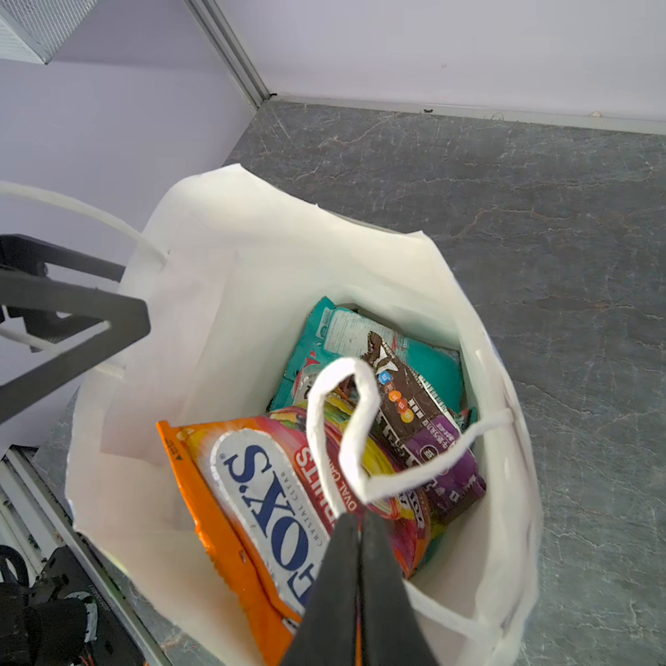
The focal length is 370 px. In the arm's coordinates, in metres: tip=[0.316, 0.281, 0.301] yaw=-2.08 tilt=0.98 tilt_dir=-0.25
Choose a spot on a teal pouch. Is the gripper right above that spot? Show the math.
Teal pouch: pixel (337, 333)
Spot straight below the gripper: (469, 530)
Offset right in the image ≈ -0.068 m
Offset up in the image ≈ 0.127 m
Image right, in the arm's axes = (cos(yaw), sin(yaw)) = (cos(-2.08), sin(-2.08)) = (-0.487, -0.873)
Image up, in the arm's axes = (-sin(yaw), cos(yaw)) = (0.873, -0.487)
Move = offset right × image right + offset up × image up = -0.068 × (-0.487, -0.873) + 0.127 × (0.873, -0.487) = (0.144, -0.002) m
New position = tip + move = (0.316, 0.281) + (0.144, -0.002) = (0.460, 0.279) m
Distance to move = √(0.144² + (-0.002)²) = 0.144 m
Lined up (within 0.02 m)? 0.144 ≥ 0.02, so no
